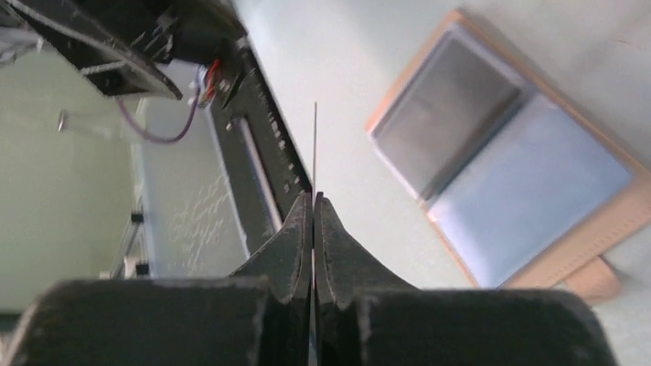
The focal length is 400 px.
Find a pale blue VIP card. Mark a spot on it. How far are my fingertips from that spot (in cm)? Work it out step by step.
Where the fingertips would meet: pixel (313, 202), depth ≈ 14.9 cm
Pale blue VIP card: pixel (544, 173), depth ≈ 19.2 cm
Ahead = object depth - fingertip depth = 19.2 - 14.9 = 4.3 cm
Right of the fingertips ≈ 11.3 cm
Down from the fingertips ≈ -0.9 cm
Straight-line distance = sqrt(ahead^2 + right^2 + down^2) = sqrt(4.3^2 + 11.3^2 + (-0.9)^2) = 12.1 cm
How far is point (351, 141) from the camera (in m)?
0.33
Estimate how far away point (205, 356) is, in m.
0.03
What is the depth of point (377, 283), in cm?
7.5
